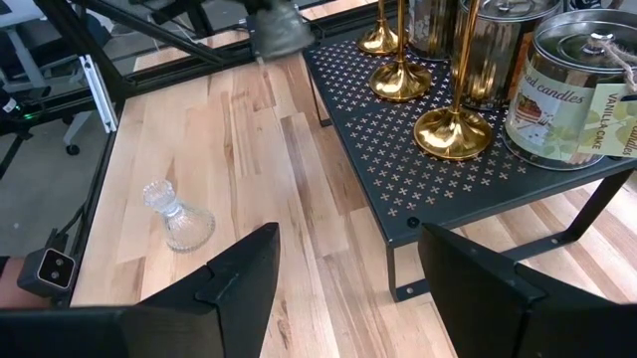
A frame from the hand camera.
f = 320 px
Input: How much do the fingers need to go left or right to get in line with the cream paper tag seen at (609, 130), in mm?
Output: right: 170mm
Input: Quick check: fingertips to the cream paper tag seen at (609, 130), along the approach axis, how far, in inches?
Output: about 4.2in
